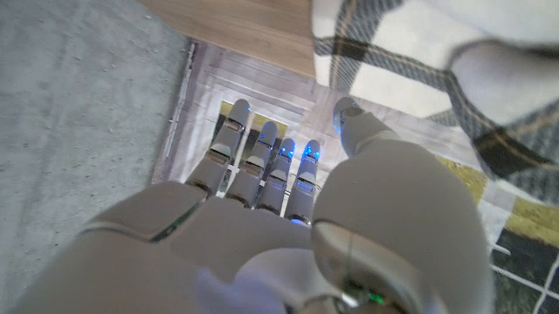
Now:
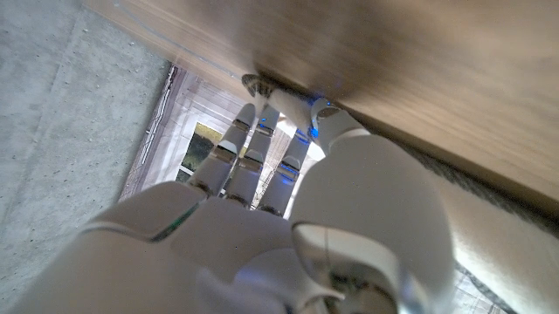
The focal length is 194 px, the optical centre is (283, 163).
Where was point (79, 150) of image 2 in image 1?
[100, 141]
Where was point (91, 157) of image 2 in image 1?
[113, 151]
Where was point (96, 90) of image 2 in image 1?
[112, 70]
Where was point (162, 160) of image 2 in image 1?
[187, 149]
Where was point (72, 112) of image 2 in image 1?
[88, 95]
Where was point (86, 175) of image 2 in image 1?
[110, 172]
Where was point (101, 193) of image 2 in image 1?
[129, 193]
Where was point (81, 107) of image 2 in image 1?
[97, 90]
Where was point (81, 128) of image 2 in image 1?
[99, 115]
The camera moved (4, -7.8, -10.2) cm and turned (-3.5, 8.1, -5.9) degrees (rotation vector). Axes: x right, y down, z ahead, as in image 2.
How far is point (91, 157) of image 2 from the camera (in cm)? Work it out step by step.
Same point in image 1: (113, 151)
Lens distortion: small
With the camera's turn undone = (113, 151) rotated by (3.5, -8.1, 5.9) degrees = (59, 114)
Disparity in y = 114 - 157 = -43 px
Pixels from centre = 114 - 163 = -49 px
Depth = (focal length · move down - pixels from centre · move ahead) / disparity = (194 · (-7.8) - (-49) · (-10.2)) / (-43) = (-1513.2 - 499.8) / (-43) = -2013 / (-43) = 46.8 cm
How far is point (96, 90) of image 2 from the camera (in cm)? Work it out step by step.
Same point in image 1: (112, 70)
Lens distortion: small, but non-square pixels can throw off triangulation
Depth ≈ 41.5 cm
